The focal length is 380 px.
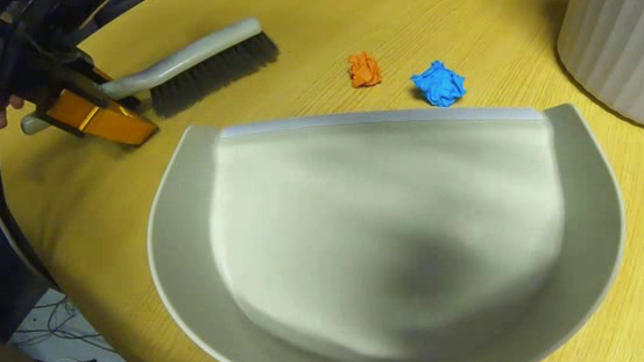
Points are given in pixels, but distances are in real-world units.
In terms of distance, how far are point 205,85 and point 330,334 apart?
0.29m

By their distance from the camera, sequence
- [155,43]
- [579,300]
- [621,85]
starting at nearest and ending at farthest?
[579,300], [621,85], [155,43]

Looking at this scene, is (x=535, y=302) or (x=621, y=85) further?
(x=621, y=85)

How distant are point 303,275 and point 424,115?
107 millimetres

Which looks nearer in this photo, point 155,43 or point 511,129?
point 511,129

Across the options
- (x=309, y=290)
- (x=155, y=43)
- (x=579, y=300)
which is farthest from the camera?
(x=155, y=43)

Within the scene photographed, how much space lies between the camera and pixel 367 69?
0.33 meters

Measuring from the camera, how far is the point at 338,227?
0.589 ft

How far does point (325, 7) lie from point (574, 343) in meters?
0.48

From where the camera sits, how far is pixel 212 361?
21.4cm

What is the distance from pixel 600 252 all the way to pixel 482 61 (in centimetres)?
28.6

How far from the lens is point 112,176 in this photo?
12.84 inches

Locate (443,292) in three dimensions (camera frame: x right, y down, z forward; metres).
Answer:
(0.054, 0.057, 0.153)

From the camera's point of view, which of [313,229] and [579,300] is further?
[313,229]

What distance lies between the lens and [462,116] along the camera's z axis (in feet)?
0.58

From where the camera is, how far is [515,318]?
13.3 cm

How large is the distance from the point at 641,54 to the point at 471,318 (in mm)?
283

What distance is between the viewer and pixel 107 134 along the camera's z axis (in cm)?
29.4

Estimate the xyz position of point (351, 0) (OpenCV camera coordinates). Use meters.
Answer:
(0.028, -0.272, 0.440)

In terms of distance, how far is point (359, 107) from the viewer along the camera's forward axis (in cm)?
32.2

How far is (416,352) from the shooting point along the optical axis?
0.457ft

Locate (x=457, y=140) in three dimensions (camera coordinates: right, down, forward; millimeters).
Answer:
(67, -24, 177)

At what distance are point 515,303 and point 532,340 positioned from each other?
31mm
